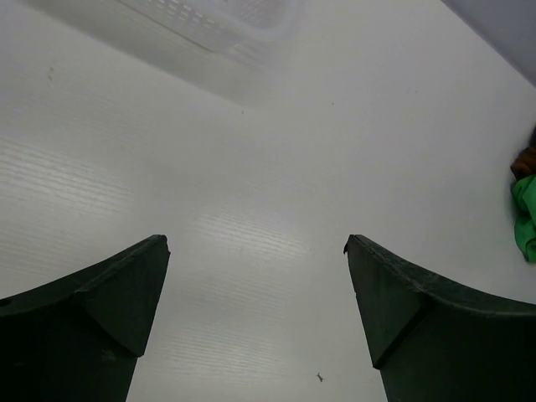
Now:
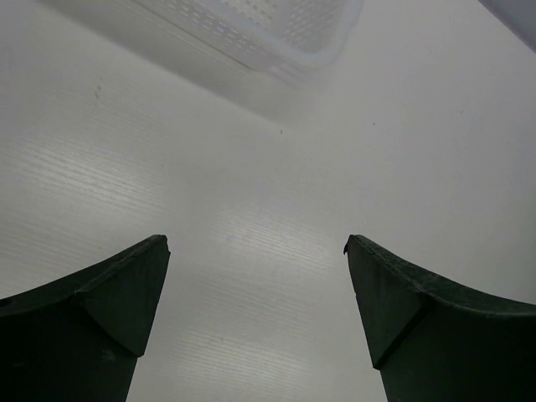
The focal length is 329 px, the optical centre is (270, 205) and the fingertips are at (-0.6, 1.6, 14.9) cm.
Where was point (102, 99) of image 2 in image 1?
[56, 81]
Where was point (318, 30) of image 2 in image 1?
[272, 5]
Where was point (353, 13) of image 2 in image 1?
out of view
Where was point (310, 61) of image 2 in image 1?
[265, 36]
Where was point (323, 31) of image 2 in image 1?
[277, 5]
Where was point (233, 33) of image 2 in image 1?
[186, 10]
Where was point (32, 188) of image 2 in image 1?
out of view
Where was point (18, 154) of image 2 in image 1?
out of view
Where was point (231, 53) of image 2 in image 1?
[187, 34]
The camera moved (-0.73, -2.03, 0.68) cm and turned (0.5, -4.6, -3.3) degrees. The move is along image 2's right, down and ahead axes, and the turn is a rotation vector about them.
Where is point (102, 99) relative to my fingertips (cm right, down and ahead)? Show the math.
In image 1: (56, 81)
Lens distortion: small
With the camera's turn undone = (56, 81) rotated by (-0.5, 4.6, 3.3) degrees = (99, 79)
Disparity in y = 79 − 99 = -20 px
Pixels from centre = 79 − 205 = -126 px
Depth = (focal length × move down − pixels from centre × move ahead) ÷ disparity = (329 × (-2.03) − (-126) × 0.68) ÷ (-20) = (-667.87 − (-85.68)) ÷ (-20) = -582.19 ÷ (-20) = 29.1 cm
Right of the camera ≈ -15.0 cm
Down from the camera ≈ -9.5 cm
From the fingertips = (right, down, depth) − fingertips = (-15.0, -9.5, 29.1) − (-0.6, 1.6, 14.9) = (-14.4, -11.1, 14.2) cm
Between the fingers? no
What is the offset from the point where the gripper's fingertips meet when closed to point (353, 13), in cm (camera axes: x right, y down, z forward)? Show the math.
In image 1: out of view, so can't triangulate
Depth by eye ≈ 28.0 cm
Right of the camera ≈ 7.2 cm
Down from the camera ≈ -16.6 cm
From the fingertips = (right, down, depth) − fingertips = (7.2, -16.6, 28.0) − (-0.6, 1.6, 14.9) = (7.8, -18.2, 13.1) cm
Between the fingers? no
